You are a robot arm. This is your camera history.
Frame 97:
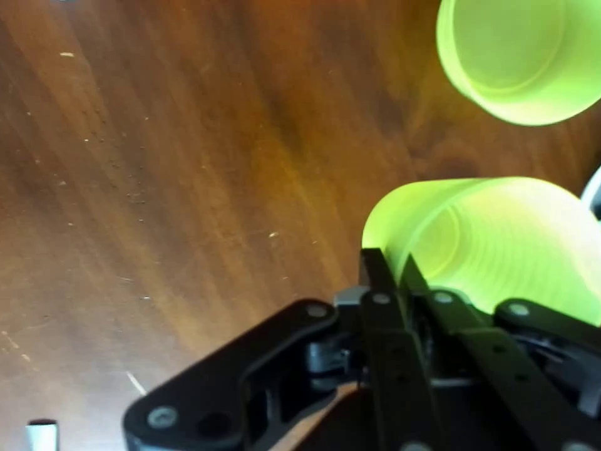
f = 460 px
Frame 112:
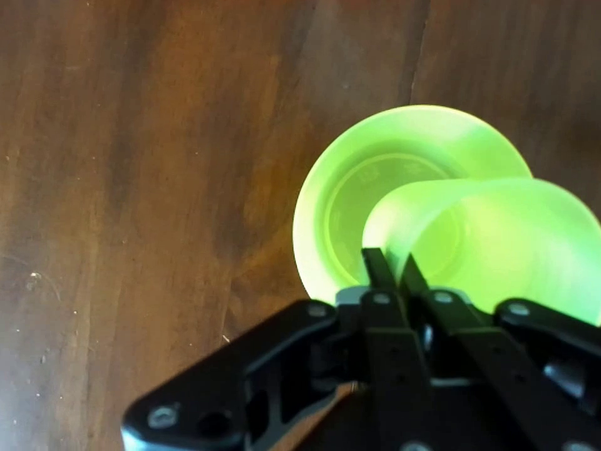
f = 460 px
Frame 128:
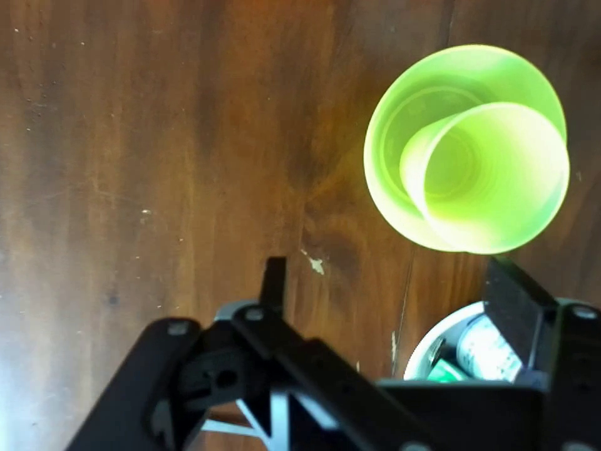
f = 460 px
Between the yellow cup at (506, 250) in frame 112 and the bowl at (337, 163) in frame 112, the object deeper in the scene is the bowl.
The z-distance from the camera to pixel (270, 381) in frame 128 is 10.0cm.
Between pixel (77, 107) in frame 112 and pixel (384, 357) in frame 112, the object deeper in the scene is pixel (77, 107) in frame 112.
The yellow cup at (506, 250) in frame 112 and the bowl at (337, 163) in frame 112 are 8.7cm apart.
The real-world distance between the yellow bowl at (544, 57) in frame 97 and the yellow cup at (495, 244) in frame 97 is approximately 18.3cm.
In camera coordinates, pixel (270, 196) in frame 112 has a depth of 26.3cm.
